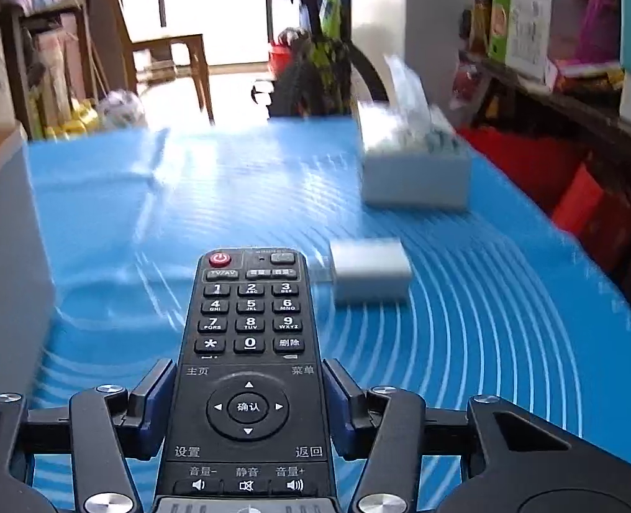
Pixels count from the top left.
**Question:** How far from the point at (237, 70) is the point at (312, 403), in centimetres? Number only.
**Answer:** 320.4

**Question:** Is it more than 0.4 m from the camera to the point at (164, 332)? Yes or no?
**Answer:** No.

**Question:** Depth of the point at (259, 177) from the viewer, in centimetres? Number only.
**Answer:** 42.4

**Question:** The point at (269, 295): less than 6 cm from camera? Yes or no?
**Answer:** No.

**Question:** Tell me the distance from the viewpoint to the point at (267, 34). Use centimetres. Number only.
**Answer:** 294.0

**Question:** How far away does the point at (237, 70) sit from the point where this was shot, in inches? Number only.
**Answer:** 117.4

